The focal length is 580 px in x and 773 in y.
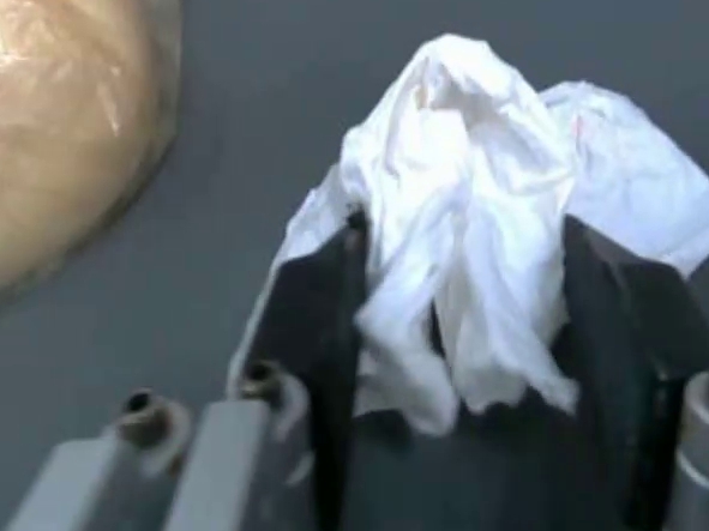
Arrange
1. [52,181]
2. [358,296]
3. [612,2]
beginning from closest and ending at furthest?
[358,296] → [52,181] → [612,2]

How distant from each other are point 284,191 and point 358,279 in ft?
0.15

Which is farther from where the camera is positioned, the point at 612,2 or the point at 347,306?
the point at 612,2

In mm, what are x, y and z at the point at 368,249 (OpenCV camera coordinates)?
(3, -2, 120)

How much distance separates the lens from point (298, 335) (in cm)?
9.1

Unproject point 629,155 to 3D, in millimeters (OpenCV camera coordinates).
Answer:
(64, -19, 129)

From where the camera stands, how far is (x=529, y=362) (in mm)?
107

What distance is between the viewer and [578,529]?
111 millimetres

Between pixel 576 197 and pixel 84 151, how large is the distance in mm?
107

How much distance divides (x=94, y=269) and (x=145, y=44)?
0.04 metres

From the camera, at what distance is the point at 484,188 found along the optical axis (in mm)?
122

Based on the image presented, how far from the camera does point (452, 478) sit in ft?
0.37

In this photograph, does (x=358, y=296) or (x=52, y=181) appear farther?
(x=52, y=181)

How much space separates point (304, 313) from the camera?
0.312 feet

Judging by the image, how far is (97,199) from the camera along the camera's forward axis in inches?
5.52

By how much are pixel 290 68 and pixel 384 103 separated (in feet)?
0.17

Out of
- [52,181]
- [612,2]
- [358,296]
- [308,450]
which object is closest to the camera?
[308,450]

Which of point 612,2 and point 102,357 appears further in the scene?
point 612,2

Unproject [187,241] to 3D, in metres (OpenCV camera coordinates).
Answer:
(-0.039, -0.004, 0.143)

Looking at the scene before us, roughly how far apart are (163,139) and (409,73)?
6.8 cm

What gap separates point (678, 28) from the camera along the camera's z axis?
0.17m

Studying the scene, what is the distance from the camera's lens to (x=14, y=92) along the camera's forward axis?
0.12m

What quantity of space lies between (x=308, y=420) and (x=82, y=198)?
80 mm
